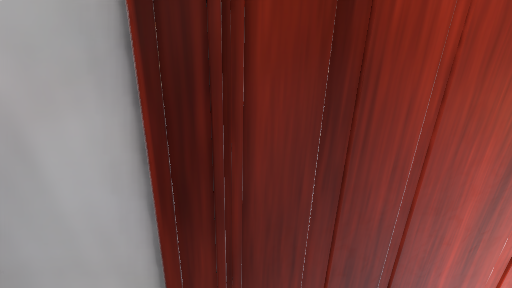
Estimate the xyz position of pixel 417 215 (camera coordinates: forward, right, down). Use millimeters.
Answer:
(692, 283, 125)

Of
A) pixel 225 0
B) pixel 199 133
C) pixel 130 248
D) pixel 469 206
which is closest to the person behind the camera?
pixel 225 0

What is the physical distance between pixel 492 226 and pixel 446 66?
432 mm

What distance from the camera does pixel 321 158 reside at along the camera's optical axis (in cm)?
55.3

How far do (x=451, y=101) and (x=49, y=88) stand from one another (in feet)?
1.716

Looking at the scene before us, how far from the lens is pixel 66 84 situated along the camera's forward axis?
0.358 meters

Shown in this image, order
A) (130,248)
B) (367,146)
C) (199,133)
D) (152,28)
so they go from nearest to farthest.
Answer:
(152,28)
(199,133)
(130,248)
(367,146)

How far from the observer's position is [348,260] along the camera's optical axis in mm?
688

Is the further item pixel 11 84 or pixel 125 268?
pixel 125 268

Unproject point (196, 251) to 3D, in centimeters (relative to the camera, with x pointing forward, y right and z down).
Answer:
(49.8, -7.5, 13.6)

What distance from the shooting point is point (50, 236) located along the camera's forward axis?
431mm

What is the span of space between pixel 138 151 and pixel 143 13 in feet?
0.484

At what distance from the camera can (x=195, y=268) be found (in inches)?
20.17

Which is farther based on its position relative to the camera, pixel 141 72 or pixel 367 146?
pixel 367 146

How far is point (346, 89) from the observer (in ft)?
1.666

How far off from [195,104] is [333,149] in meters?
0.235

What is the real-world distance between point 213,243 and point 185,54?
24.9cm

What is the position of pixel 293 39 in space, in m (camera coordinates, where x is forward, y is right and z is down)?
(0.438, 0.042, -0.116)

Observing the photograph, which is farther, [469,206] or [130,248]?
[469,206]

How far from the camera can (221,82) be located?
39.0 cm

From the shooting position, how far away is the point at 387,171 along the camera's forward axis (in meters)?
0.607

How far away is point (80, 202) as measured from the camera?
423 millimetres

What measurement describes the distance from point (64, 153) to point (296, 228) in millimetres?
345
